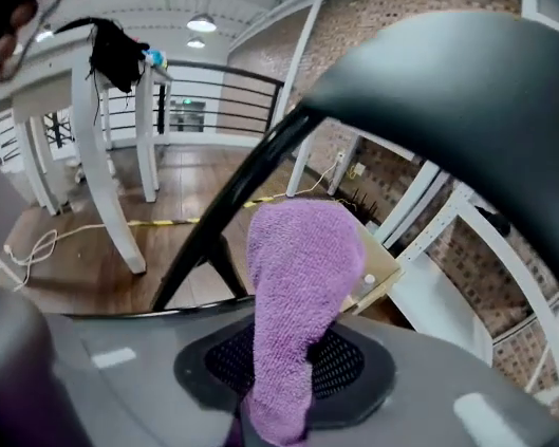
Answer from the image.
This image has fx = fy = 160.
Need to know the nearer one: the surface at [349, 204] or the surface at [391, 155]. -> the surface at [391, 155]
Estimate how far the surface at [225, 171] lies from the surface at [391, 155] in the physical scene. No need to be exact. -> 1358 millimeters
need distance the surface at [336, 143] to the surface at [236, 240]
No need to be exact. -> 1325 millimeters
distance from camera to the surface at [236, 240]? No need to be exact. -> 796 millimeters
Is the surface at [244, 273] nearer the camera than the surface at [336, 143], or is it the reverse? -> the surface at [244, 273]
What's the distance to the surface at [207, 190] from the camera position? No need to be exact. -> 1058 millimeters
For this image, determine the depth of the surface at [225, 171]. No need to be exact. -> 1345 millimeters
I'd like to know the distance between the surface at [207, 190] and the surface at [244, 273]. No need to be exact. -> 691 millimeters
